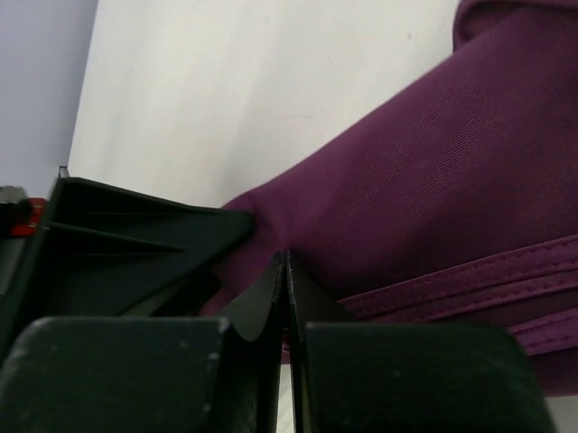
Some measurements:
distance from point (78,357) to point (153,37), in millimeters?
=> ~332 millimeters.
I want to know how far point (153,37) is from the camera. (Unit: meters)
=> ~0.302 meters.
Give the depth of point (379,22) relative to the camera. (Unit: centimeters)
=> ~14.2 centimeters.
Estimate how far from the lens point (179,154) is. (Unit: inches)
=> ~10.3 inches.
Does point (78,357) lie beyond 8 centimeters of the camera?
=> No.
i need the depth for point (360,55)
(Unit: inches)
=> ~5.8 inches.
